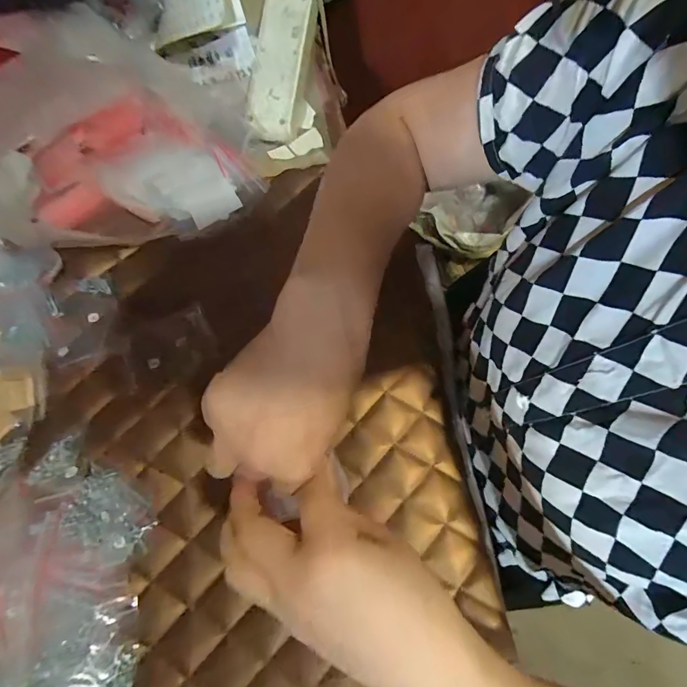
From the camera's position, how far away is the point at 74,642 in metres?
0.37

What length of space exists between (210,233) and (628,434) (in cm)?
43.6

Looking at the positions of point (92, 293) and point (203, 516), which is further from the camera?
point (92, 293)

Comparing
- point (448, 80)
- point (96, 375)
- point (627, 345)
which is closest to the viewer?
point (627, 345)

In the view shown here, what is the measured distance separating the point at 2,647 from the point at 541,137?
1.751 feet

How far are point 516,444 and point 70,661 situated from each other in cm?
38.8

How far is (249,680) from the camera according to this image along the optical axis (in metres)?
0.37

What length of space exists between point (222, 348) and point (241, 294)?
6.3 cm

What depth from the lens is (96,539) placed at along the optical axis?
392mm

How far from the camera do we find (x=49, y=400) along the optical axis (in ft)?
1.52

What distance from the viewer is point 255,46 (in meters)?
0.53

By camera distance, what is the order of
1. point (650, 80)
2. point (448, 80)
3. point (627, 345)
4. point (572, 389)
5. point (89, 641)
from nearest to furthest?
point (650, 80) → point (627, 345) → point (572, 389) → point (448, 80) → point (89, 641)

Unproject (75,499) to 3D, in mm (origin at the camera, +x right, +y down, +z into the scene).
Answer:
(-231, 135, 411)

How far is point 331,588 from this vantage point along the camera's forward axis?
210 mm

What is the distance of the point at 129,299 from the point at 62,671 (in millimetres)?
318

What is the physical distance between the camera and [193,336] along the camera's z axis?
448 mm

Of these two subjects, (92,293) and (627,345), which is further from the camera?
(92,293)

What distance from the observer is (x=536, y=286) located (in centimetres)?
27.2

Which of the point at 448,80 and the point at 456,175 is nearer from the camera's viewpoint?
the point at 448,80

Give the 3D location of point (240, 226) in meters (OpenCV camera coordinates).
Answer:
(-0.112, -0.134, 0.482)

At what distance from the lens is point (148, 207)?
50.1 centimetres

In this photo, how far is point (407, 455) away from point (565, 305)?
0.21 metres

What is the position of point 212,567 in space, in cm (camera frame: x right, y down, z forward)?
(-11.2, 19.7, 40.2)
